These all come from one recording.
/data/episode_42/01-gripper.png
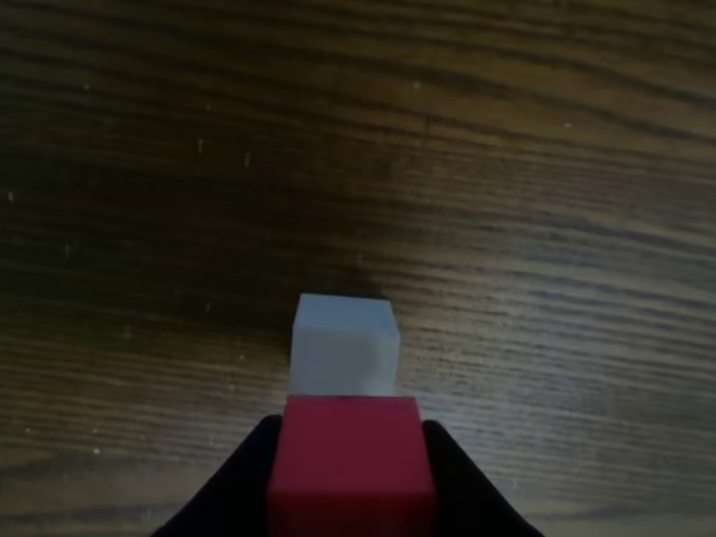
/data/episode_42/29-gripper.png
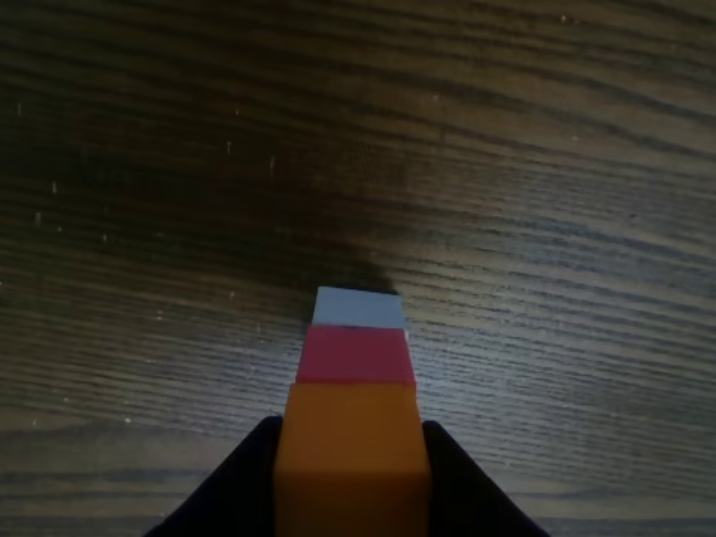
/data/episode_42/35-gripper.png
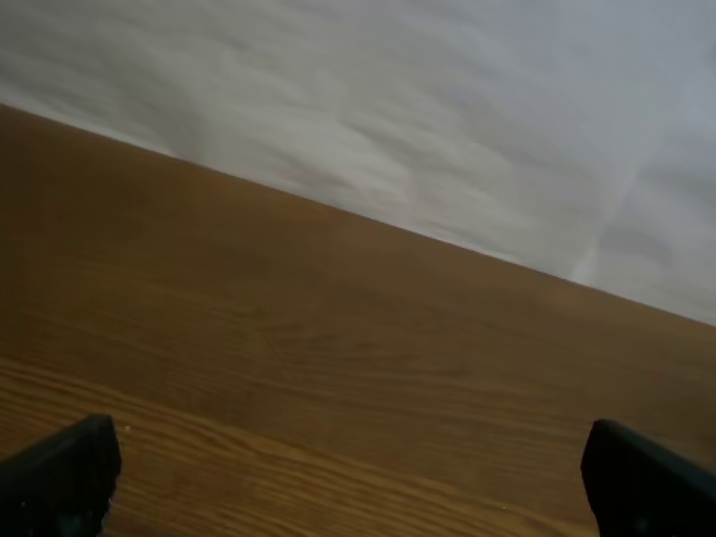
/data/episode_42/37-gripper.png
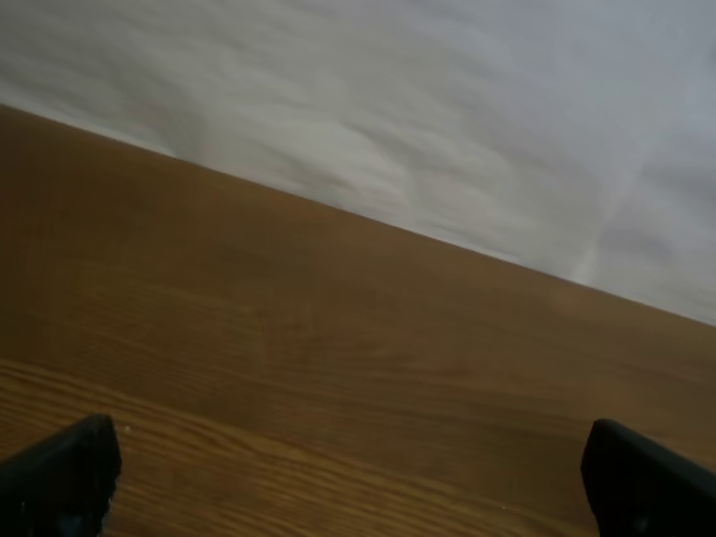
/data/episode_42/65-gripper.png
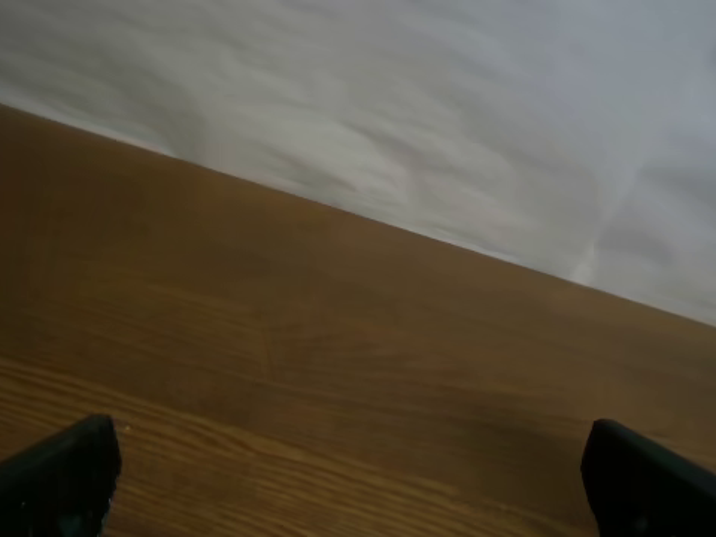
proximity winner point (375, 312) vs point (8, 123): Point (375, 312).
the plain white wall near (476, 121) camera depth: 58 centimeters.
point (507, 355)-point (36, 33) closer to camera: Point (507, 355).
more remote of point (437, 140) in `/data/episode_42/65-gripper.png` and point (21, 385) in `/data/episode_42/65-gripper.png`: Point (437, 140) in `/data/episode_42/65-gripper.png`.
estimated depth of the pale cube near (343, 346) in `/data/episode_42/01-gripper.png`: 12 centimeters.
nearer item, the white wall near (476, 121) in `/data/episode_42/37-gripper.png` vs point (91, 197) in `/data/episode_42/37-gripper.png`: Point (91, 197) in `/data/episode_42/37-gripper.png`.
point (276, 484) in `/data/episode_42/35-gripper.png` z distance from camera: 28 centimeters.
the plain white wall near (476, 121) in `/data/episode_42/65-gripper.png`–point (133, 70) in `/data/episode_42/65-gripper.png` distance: 42 centimeters.
